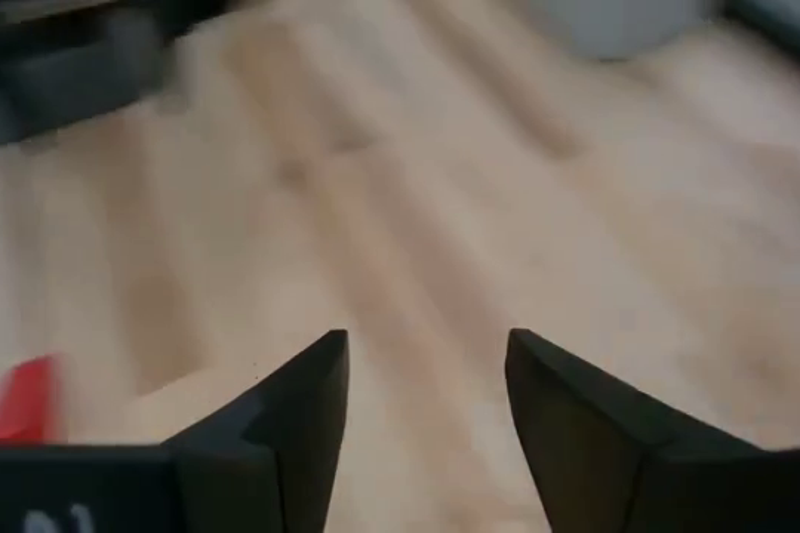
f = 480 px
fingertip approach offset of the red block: 12.1cm
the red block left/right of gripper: Left
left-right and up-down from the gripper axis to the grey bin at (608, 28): Right: 16.4cm and up: 10.1cm
